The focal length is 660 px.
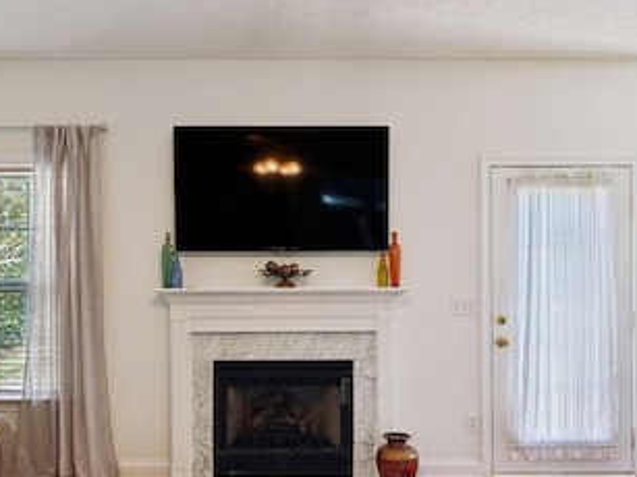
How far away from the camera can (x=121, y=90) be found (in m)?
4.45

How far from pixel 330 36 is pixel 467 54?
3.24 feet

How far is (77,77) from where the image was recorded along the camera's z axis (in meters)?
4.43

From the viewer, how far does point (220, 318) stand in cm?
429

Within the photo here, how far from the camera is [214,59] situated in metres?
4.51

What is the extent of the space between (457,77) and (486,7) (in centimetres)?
82

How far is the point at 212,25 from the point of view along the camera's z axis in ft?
13.1

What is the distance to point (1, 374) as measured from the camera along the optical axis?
4.22 meters

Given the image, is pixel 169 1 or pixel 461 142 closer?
pixel 169 1

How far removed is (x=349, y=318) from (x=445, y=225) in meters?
0.91

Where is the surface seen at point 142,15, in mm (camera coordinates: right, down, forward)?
(-1005, -1246, 3802)

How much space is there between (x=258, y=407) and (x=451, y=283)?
1.56m

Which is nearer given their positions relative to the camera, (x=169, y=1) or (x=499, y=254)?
(x=169, y=1)

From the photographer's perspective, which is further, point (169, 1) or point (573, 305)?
point (573, 305)

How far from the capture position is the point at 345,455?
14.1 feet

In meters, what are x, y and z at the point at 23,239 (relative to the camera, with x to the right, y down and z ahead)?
(-1.99, 0.01, 4.33)

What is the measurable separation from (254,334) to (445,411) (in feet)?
4.55

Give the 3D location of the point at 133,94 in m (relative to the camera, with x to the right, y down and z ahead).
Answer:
(-1.25, -0.95, 4.46)

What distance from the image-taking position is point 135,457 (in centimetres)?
420

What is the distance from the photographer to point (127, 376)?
4264 millimetres

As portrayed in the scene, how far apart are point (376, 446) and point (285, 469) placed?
24.6 inches
